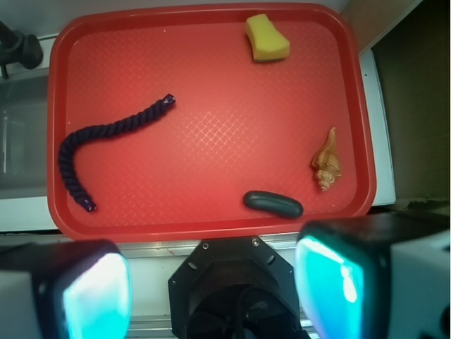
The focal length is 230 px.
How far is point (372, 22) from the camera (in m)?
0.262
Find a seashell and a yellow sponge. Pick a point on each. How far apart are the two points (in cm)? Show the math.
Seashell: pixel (325, 161), depth ≈ 27.7 cm
Yellow sponge: pixel (267, 39), depth ≈ 28.4 cm
Difference across the image ≈ 16.8 cm
Depth difference = 28.4 − 27.7 = 0.7 cm
Distance = √(difference across the image² + depth difference²) = √(16.8² + 0.7²) = 16.8 cm
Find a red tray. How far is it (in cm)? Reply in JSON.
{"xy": [212, 222], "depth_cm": 27.7}
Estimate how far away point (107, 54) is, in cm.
29.5
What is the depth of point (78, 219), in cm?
27.6
